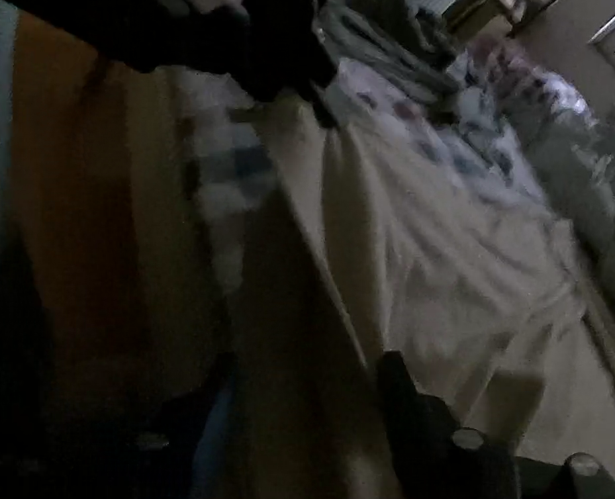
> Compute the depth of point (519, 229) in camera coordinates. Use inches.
12.5 in.
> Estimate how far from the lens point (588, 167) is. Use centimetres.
66.1 cm.
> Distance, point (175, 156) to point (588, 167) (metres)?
0.763 m.
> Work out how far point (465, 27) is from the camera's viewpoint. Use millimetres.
1327 mm.
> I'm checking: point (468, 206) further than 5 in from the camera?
Yes.
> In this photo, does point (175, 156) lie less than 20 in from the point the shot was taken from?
Yes.
